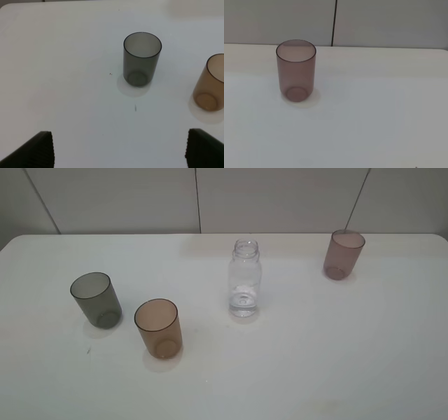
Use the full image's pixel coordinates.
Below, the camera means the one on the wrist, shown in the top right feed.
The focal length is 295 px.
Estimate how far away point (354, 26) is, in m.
0.670
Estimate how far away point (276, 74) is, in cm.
61.9
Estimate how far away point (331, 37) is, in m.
0.693
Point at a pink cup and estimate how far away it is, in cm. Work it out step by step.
Position in the image: (296, 69)
Opposite edges: (295, 39), (295, 102)
Apparent size = 102 − 39 = 63 px
Physical size ≈ 11.5 cm
Depth = focal length × physical size ÷ apparent size = 295 × 11.5 ÷ 63 = 53.8 cm
